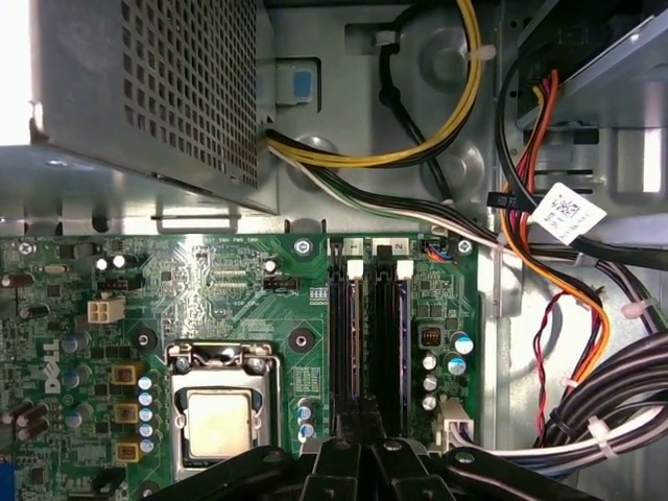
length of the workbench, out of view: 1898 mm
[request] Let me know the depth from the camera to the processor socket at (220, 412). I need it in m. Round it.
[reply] About 0.19 meters
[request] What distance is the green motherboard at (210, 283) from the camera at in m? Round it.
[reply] About 0.19 meters
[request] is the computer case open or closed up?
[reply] open, with the insides showing
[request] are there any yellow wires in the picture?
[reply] yes, there are yellow wires near the top.
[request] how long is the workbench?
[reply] the workbench is 1898 mm long.
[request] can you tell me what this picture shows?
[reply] it's a look inside a desktop computer, with a green circuit board, a metal box with a perforated side, bundles of cables and a black gripper at the bottom.
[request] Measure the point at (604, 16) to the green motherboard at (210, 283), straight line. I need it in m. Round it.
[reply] About 0.17 meters
